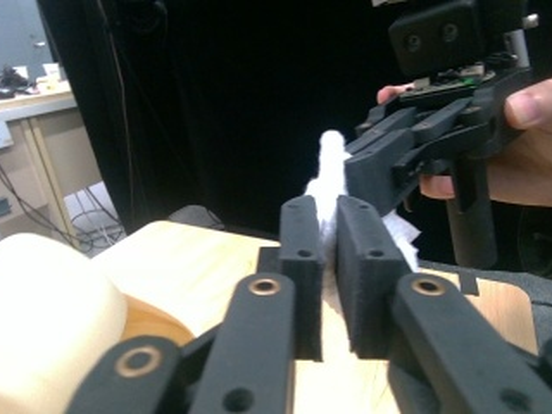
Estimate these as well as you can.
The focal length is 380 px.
1. 2 ft — is pixel (85, 99) closer than that to the camera? Write 1 for yes and 0 for no.
0
2. What is the depth separation between pixel (451, 337) and pixel (214, 26), the farther of the two? Answer in a sentence.
The additional distance from the camera to pixel (214, 26), beyond pixel (451, 337), is 3.8 ft.
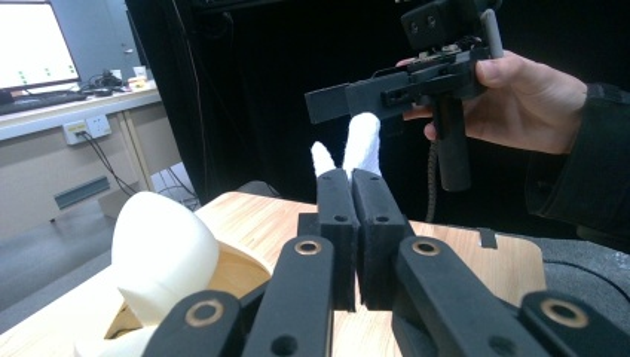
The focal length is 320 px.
3. 10 ft — is pixel (569, 262) closer than that to the camera? Write 1 for yes and 0 for no.
1
4. What is the depth separation between pixel (323, 67) and pixel (182, 116), the farther of the two? Answer in a sentence.
The additional distance from the camera to pixel (182, 116), beyond pixel (323, 67), is 1.0 ft.
